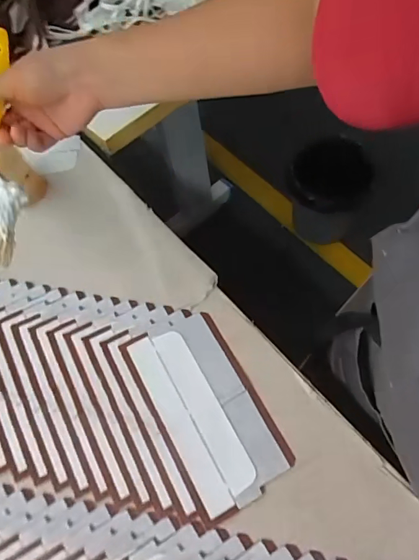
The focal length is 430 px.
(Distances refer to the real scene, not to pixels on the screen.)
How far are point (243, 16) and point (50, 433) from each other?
49.4cm

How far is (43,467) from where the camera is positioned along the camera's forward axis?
519mm

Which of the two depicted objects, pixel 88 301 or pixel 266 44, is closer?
pixel 266 44

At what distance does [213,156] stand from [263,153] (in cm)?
29.3

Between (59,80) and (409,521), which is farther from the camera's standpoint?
(409,521)

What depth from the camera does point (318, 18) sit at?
0.964ft

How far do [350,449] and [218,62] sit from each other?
42.9 cm

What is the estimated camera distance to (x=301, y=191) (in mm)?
1284

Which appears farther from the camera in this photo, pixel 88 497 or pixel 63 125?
pixel 88 497

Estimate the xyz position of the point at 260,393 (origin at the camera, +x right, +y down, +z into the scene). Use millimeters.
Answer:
(66, 143, 530)

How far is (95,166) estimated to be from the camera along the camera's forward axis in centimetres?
72.9

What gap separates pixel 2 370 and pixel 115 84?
0.396 meters

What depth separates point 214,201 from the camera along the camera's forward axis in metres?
1.537

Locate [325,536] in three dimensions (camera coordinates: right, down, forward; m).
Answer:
(0.130, 0.283, 0.452)

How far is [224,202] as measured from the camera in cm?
155.9

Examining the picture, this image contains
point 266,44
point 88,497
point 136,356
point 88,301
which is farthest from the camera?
point 88,301

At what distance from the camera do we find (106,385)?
555 mm

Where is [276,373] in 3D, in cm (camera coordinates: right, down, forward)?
(8.8, 12.0, 53.7)

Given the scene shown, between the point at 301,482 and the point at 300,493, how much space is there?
12 millimetres

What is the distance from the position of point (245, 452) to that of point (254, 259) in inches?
41.35

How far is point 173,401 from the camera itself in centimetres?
52.9

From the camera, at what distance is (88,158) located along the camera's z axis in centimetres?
73.0

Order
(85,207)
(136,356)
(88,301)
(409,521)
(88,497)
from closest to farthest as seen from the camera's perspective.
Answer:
(409,521) → (88,497) → (136,356) → (88,301) → (85,207)
